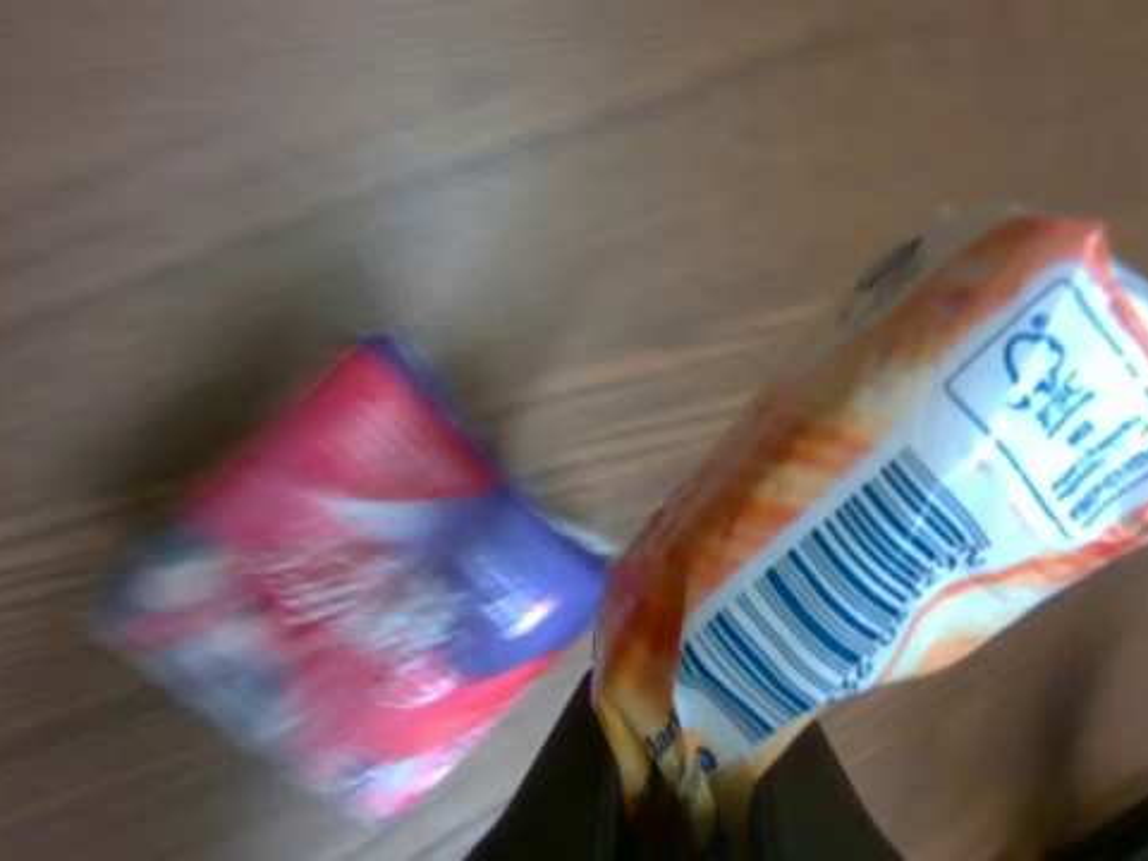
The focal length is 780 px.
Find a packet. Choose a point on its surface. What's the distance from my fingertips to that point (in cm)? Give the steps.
Where the fingertips would meet: pixel (656, 708), depth ~ 9.5 cm
Packet: pixel (357, 596), depth ~ 25.7 cm
Ahead = object depth - fingertip depth = 25.7 - 9.5 = 16.2 cm
Right of the fingertips ~ -10.1 cm
Down from the fingertips ~ 2.0 cm
Distance = sqrt(ahead**2 + right**2 + down**2) = sqrt(16.2**2 + (-10.1)**2 + 2.0**2) = 19.2 cm
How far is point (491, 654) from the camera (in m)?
0.28
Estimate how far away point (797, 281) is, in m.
0.36
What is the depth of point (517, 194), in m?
0.31
